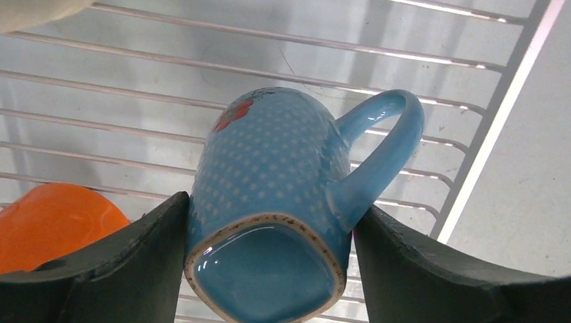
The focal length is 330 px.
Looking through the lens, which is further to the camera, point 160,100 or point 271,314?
point 160,100

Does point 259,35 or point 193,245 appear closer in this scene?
point 193,245

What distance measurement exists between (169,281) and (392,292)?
0.070 m

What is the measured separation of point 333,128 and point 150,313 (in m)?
0.096

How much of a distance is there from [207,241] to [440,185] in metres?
0.219

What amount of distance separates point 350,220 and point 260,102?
6.1 cm

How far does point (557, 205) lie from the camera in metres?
0.274

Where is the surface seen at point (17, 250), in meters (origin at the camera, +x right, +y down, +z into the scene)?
(-0.137, 0.046, 0.164)

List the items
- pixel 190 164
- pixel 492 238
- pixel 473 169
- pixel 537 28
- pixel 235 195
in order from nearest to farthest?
pixel 235 195, pixel 537 28, pixel 473 169, pixel 190 164, pixel 492 238

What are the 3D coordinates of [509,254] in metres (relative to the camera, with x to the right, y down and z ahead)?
(0.203, 0.084, 0.297)

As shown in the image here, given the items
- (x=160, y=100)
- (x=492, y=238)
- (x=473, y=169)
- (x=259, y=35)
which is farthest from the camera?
(x=492, y=238)

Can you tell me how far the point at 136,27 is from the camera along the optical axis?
215 millimetres

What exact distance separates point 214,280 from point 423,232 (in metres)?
0.227

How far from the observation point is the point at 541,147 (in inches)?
9.91

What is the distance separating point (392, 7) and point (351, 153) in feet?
0.339

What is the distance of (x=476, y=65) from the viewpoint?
224 millimetres

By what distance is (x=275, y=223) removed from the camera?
0.341 feet

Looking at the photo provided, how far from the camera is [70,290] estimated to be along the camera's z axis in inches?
2.22

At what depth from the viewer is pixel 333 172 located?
12.5 centimetres

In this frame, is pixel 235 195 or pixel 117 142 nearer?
pixel 235 195

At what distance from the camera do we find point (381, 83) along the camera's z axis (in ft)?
0.758

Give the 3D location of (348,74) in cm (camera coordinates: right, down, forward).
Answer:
(4.3, -6.0, 22.8)

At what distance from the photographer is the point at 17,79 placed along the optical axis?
0.230 metres
